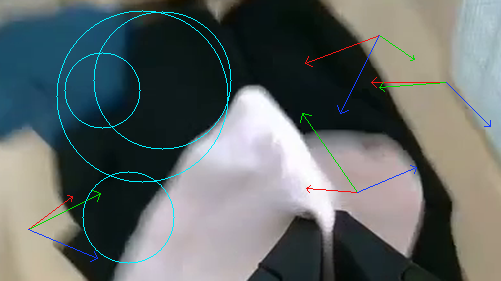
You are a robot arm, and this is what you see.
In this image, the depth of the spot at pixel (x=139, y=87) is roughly 32.3 cm.
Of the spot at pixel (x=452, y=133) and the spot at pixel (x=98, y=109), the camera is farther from the spot at pixel (x=98, y=109).
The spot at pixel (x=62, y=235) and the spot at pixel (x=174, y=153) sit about 10.4 cm from each other.
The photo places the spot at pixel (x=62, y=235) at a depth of 30.8 cm.
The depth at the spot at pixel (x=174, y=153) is 28.6 cm.
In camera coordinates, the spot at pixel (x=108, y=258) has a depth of 27.1 cm.
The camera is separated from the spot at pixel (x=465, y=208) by 24.9 cm.
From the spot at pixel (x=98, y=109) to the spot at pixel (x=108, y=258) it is 11.6 cm.
